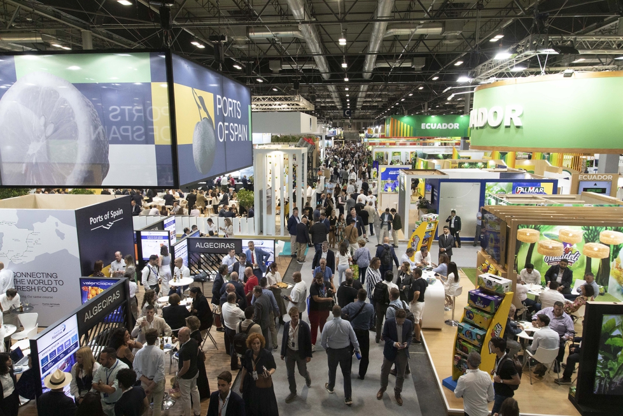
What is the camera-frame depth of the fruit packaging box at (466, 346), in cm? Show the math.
Edge pixels: (455, 341), (480, 353)
True span across the line of sight ≈ 35.8 cm
Apparent span = √((480 - 455)² + (353 - 341)²) = 28 px
Focal length ≈ 410 px
Depth = focal length · true span / apparent span = 410 · 35.8 / 28 = 524.2 cm
